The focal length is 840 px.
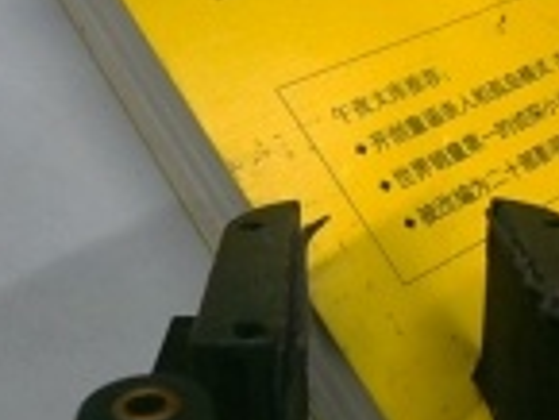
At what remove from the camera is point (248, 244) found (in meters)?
0.086

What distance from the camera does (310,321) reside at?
0.093 metres

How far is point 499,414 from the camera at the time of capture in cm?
8.9

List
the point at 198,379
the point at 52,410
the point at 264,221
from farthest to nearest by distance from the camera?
the point at 52,410 > the point at 264,221 > the point at 198,379

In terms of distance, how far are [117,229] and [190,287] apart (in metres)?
0.014

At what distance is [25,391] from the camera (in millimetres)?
110

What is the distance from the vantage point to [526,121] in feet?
0.408

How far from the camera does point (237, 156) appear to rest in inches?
3.92

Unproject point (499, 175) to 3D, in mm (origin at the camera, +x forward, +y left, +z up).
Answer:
(114, -31, 5)

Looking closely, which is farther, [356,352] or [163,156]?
[163,156]

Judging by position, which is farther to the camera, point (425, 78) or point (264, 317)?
point (425, 78)

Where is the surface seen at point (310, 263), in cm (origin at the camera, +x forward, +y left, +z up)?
(9.5, -0.4, -0.6)

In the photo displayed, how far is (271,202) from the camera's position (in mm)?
98

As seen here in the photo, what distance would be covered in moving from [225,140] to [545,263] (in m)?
0.040

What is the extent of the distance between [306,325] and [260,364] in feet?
0.062

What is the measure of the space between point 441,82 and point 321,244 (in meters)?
0.038

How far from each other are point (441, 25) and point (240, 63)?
0.039 meters

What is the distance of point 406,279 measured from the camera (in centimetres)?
9.8

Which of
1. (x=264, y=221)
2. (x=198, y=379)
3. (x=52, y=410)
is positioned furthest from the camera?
(x=52, y=410)

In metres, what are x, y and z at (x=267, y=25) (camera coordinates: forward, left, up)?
(0.113, 0.001, 0.025)

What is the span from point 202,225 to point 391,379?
0.042 metres

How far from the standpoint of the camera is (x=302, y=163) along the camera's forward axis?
101 mm

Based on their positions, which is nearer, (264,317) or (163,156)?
(264,317)
